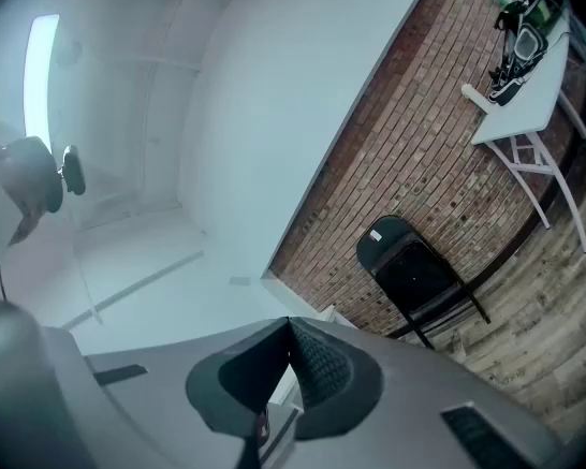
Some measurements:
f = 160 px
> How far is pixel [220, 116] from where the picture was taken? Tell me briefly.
Depth: 1.1 m.
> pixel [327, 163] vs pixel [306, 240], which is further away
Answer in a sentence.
That would be pixel [306, 240].
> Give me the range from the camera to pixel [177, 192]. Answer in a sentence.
It's 1.9 m away.
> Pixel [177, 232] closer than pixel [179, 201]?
Yep
